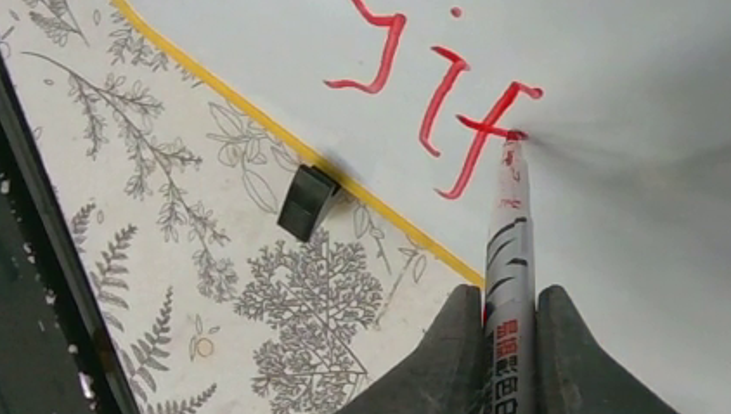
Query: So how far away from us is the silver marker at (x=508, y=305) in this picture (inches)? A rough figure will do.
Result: Looks like 5 in.
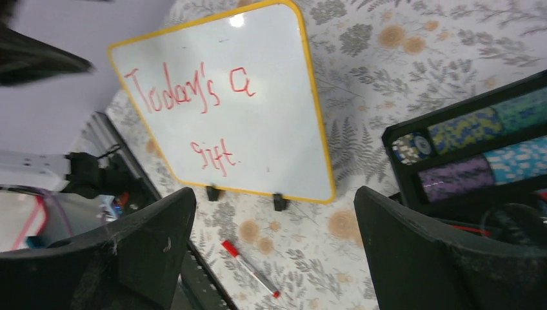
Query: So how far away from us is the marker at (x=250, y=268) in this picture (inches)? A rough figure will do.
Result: Looks like 19 in.
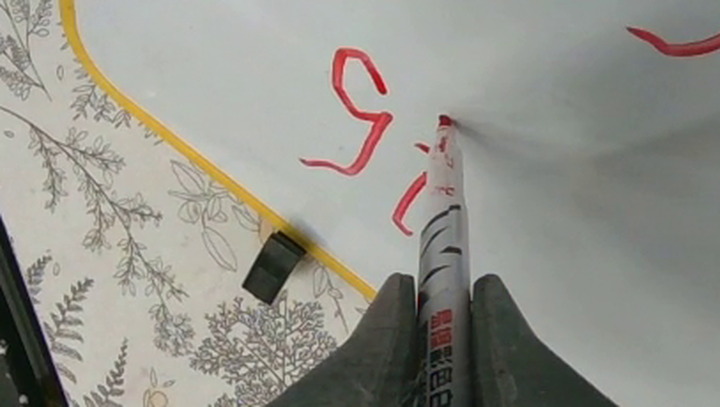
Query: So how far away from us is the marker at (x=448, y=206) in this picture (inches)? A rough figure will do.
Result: Looks like 6 in.
